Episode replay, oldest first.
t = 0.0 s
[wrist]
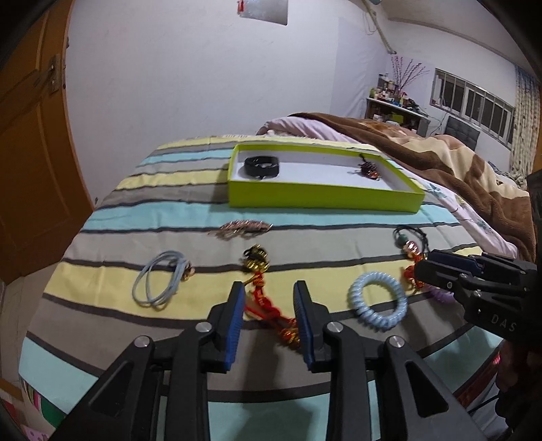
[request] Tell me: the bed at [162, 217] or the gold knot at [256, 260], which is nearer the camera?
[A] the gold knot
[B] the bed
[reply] [A]
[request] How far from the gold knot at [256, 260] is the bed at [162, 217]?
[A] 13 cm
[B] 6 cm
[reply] [A]
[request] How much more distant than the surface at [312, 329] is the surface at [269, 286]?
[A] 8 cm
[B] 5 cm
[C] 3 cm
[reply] [A]
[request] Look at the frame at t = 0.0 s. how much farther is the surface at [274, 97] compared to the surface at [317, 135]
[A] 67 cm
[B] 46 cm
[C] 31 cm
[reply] [A]
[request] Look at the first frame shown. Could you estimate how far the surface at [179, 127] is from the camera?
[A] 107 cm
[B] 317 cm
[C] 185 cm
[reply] [A]
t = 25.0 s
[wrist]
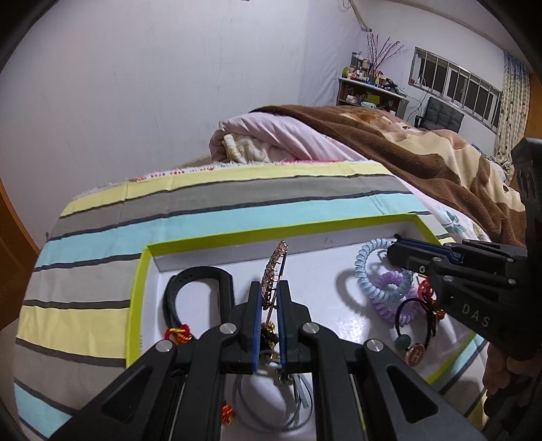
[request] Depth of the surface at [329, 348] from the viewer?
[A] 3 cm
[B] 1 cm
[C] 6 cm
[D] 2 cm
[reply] [C]
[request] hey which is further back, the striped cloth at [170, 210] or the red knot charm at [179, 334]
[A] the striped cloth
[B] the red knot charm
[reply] [A]
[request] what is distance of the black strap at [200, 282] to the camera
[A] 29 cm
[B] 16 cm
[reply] [B]
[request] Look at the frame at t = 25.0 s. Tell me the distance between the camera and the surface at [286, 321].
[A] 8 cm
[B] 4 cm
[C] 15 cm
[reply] [A]
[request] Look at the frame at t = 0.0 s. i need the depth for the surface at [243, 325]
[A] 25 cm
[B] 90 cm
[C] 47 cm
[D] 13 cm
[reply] [D]
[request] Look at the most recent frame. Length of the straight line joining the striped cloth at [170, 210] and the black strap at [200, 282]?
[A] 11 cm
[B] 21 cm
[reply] [A]
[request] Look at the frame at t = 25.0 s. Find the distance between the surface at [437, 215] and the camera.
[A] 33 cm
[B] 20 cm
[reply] [A]
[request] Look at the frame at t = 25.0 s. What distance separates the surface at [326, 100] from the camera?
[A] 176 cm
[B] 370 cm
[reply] [A]
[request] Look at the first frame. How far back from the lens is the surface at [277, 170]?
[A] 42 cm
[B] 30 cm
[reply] [B]
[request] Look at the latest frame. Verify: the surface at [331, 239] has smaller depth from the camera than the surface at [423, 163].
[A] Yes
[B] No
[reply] [A]
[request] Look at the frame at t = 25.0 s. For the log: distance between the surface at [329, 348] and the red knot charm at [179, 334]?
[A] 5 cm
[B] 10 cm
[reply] [B]
